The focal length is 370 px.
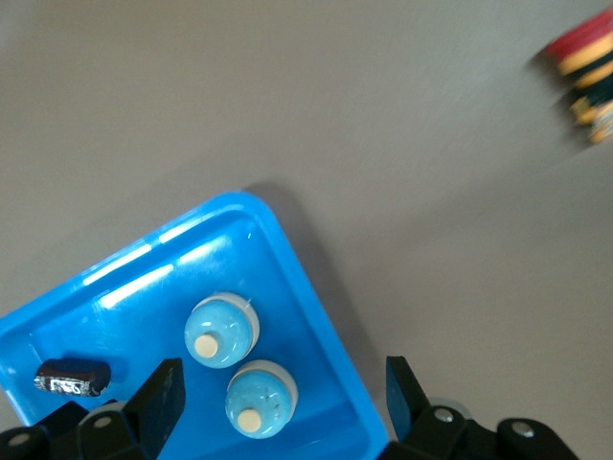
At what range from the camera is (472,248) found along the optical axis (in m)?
0.30

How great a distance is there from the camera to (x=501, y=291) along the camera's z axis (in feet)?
0.98

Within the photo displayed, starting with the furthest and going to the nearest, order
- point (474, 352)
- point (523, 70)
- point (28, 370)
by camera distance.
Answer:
point (28, 370) → point (474, 352) → point (523, 70)

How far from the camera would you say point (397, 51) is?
11.14 inches

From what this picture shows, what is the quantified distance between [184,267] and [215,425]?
0.529 feet

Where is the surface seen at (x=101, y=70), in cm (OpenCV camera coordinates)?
(-18.4, -14.3, 32.6)

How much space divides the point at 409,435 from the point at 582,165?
270 mm

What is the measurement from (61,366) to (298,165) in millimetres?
296

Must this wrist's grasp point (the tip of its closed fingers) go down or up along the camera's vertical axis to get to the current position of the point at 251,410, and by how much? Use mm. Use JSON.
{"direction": "down", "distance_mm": 89}

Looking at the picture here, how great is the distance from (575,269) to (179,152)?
0.34 metres

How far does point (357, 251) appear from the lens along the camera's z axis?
1.026 ft

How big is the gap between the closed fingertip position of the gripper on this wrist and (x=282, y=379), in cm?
17.8

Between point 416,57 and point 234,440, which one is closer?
point 416,57

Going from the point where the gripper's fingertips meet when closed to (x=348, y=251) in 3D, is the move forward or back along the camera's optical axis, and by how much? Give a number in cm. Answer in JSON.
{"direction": "forward", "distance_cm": 15.0}

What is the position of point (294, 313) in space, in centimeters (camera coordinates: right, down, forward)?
(-1.2, 7.3, 32.9)

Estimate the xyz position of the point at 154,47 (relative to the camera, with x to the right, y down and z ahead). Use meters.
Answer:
(-0.132, -0.158, 0.315)

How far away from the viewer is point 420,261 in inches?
12.01

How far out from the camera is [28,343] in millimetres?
378

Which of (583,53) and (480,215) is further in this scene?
(480,215)

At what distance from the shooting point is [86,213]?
0.35m

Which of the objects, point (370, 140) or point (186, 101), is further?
point (186, 101)

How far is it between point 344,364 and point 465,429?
0.20m

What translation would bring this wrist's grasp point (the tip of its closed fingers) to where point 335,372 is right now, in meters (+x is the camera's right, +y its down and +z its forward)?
(0.033, 0.055, 0.137)

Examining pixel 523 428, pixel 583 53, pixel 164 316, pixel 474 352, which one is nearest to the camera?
pixel 523 428

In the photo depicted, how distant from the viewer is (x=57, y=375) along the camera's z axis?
1.112 ft

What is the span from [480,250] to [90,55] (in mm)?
374

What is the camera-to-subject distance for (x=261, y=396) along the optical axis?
31.1 centimetres
